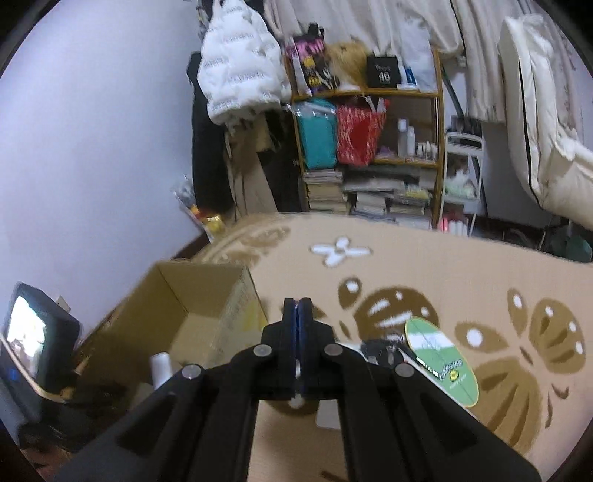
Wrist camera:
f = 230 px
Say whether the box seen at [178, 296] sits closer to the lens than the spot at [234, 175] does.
yes

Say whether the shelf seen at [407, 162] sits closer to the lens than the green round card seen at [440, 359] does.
no

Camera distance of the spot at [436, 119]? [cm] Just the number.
82.4

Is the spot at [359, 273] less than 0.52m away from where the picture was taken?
yes

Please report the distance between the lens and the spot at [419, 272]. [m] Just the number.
0.335

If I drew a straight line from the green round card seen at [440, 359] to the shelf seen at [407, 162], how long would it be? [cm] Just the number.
91.0

